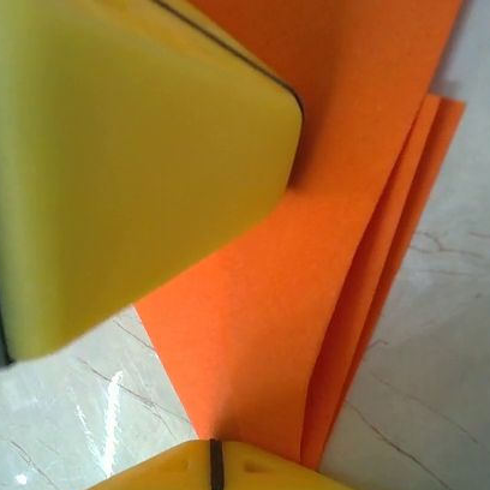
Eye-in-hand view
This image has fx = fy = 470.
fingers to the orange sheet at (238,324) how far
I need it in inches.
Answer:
1.3 inches
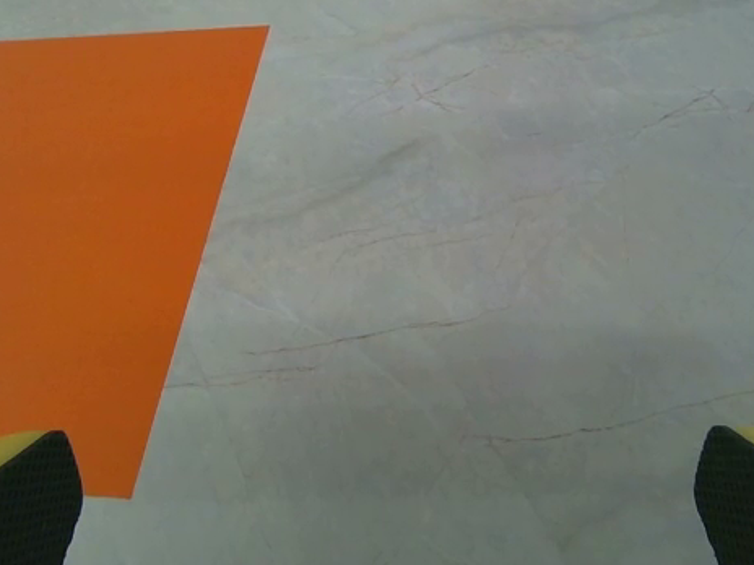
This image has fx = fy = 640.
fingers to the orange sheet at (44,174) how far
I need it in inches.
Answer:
7.6 inches
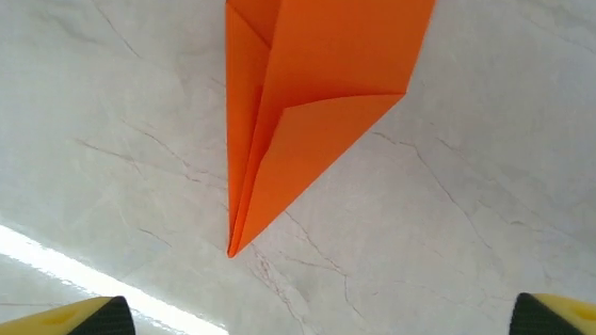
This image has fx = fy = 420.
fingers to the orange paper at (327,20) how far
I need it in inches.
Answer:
6.6 inches
